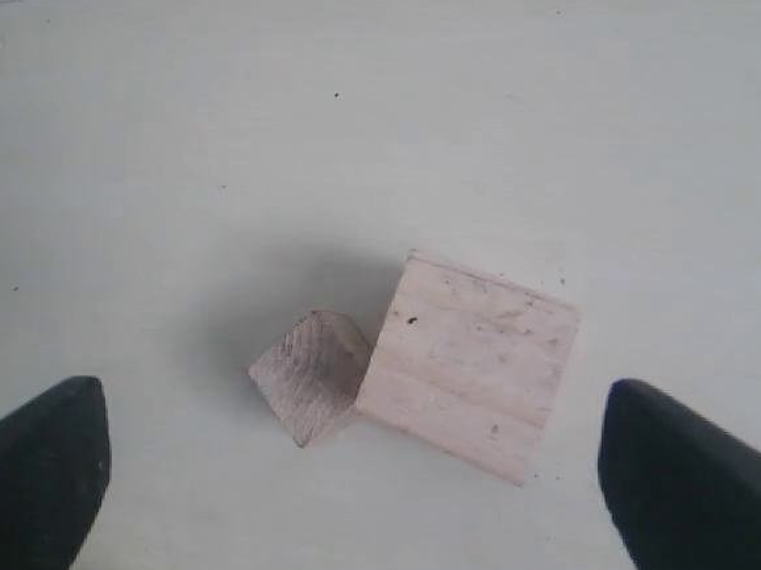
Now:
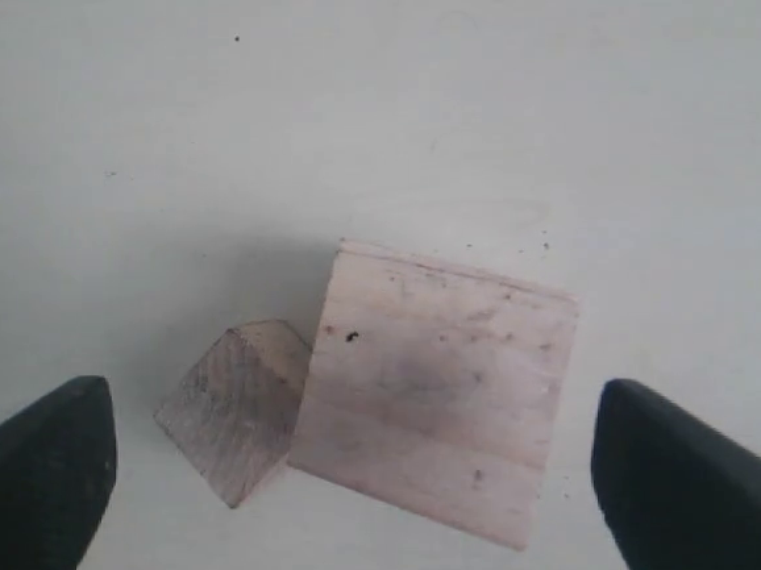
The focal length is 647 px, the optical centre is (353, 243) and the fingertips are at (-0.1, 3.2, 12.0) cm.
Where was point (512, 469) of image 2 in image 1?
[520, 426]
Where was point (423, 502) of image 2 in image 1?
[451, 444]
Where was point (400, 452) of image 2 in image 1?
[439, 407]
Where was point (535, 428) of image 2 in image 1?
[540, 399]
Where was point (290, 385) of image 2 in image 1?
[355, 358]
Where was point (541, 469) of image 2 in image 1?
[541, 428]
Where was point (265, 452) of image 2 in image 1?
[330, 407]
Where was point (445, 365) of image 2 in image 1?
[479, 348]
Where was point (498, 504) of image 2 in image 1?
[507, 451]
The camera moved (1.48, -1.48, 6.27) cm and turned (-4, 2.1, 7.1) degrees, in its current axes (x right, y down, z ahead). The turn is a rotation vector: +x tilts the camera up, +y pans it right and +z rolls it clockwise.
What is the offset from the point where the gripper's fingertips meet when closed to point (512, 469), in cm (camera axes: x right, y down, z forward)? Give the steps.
In image 1: (520, 426)
Lens distortion: small
With the camera's turn undone = (520, 426) rotated by (4, -2.1, -7.1) degrees = (511, 357)
Disparity in y = 357 - 469 = -112 px
Pixels from centre = 357 - 243 = 114 px
Depth = (focal length × move down - pixels from centre × move ahead) / disparity = (647 × (-1.48) - 114 × 6.27) / (-112) = (-957.56 - 714.78) / (-112) = -1672.34 / (-112) = 14.9 cm
Right of the camera = (x - centre x) × depth / focal length = (512 - 353) × 14.9 / 647 = 3.7 cm
Down from the camera = (y - centre y) × depth / focal length = (469 - 243) × 14.9 / 647 = 5.2 cm
From the fingertips = (right, down, depth) - fingertips = (3.7, 5.2, 14.9) - (-0.1, 3.2, 12.0) = (3.8, 2.0, 2.9) cm
If I closed now, would that point be between the fingertips? no
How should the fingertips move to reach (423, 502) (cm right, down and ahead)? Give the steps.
In image 1: (451, 444)
Lens distortion: small
With the camera's turn undone = (451, 444) rotated by (4, -2.1, -7.1) degrees = (446, 383)
Disparity in y = 383 - 502 = -119 px
Pixels from centre = 383 - 243 = 140 px
Depth = (focal length × move down - pixels from centre × move ahead) / disparity = (647 × (-1.48) - 140 × 6.27) / (-119) = (-957.56 - 877.8) / (-119) = -1835.36 / (-119) = 15.4 cm
Right of the camera = (x - centre x) × depth / focal length = (423 - 353) × 15.4 / 647 = 1.7 cm
Down from the camera = (y - centre y) × depth / focal length = (502 - 243) × 15.4 / 647 = 6.2 cm
From the fingertips = (right, down, depth) - fingertips = (1.7, 6.2, 15.4) - (-0.1, 3.2, 12.0) = (1.8, 3.0, 3.4) cm
If I closed now, would that point be between the fingertips? no
